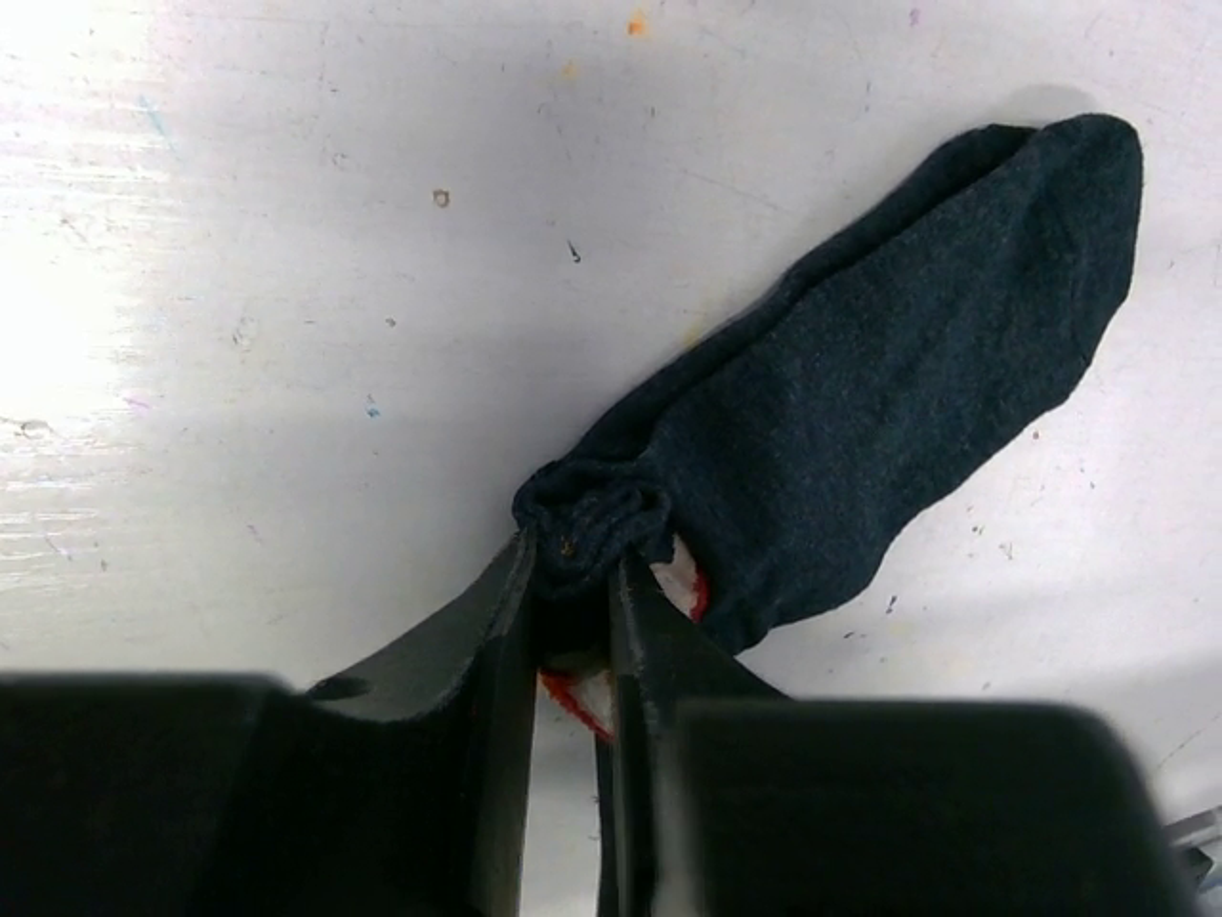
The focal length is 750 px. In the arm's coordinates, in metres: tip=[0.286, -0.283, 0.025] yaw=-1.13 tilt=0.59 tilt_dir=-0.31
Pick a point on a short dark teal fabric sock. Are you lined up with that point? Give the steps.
Short dark teal fabric sock: pixel (948, 319)
Going straight down, the gripper lands at: (578, 552)
Offset right in the picture ≈ 0.090 m
Offset up in the picture ≈ 0.037 m
Picture right, in the arm's axes = (cos(yaw), sin(yaw)) = (cos(-1.13), sin(-1.13)) = (0.427, -0.904)
Picture up, in the arm's axes = (-sin(yaw), cos(yaw)) = (0.904, 0.427)
Move = offset right * picture right + offset up * picture up = 0.090 * (0.427, -0.904) + 0.037 * (0.904, 0.427) = (0.072, -0.066) m
Goal = tip + move = (0.286, -0.283) + (0.072, -0.066) = (0.358, -0.349) m
Length of the move = sqrt(0.072^2 + (-0.066)^2) = 0.098 m
Lined up (within 0.02 m)? 0.098 >= 0.02, so no
